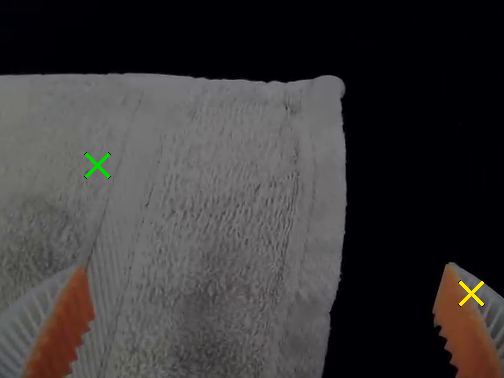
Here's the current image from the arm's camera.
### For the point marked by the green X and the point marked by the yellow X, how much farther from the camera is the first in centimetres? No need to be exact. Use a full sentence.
Relative to the point marked by the yellow X, the point marked by the green X is further back by 7 centimetres.

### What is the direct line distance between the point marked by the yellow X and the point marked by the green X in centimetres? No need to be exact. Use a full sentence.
In the real scene, the point marked by the yellow X and the point marked by the green X are separated by 14 centimetres, point to point.

